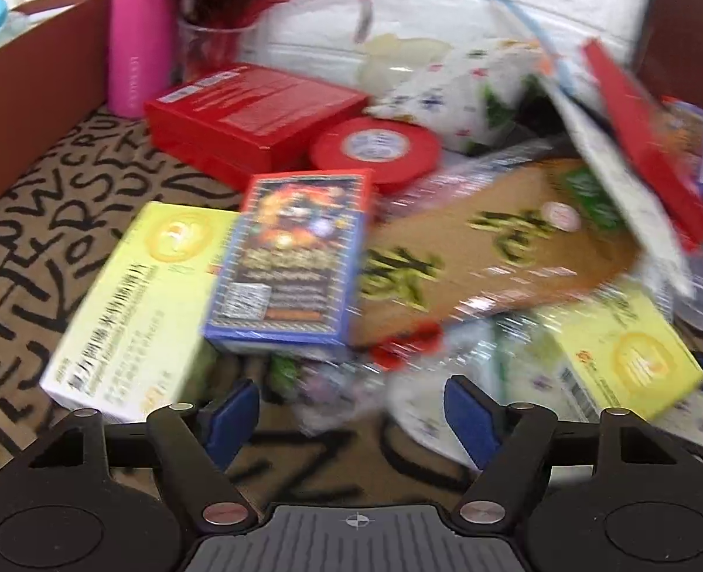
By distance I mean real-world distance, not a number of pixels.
how far is it point <179, 303> to point <65, 74>
Reply in plain English.
=> Estimated: 26cm.
Depth to point <239, 311>, please. Reply in plain English.
=> Somewhere near 17cm.
What's the z-distance of point <65, 74> from the camera? Reply in plain English.
=> Somewhere near 27cm.
what depth is point <179, 303> at
Reply in plain English.
=> 18cm or so.
Which one is more in the foreground, point <88, 91> or point <545, 157>? Reply in plain English.
=> point <545, 157>
Let me know the depth of point <493, 379>. Reply in plain English.
=> Maybe 18cm.
Camera-to-point <399, 382> range? Reply in plain English.
=> Estimated at 18cm.
How far is point <399, 382> located from point <239, 311>? Reply in plain English.
=> Approximately 7cm.
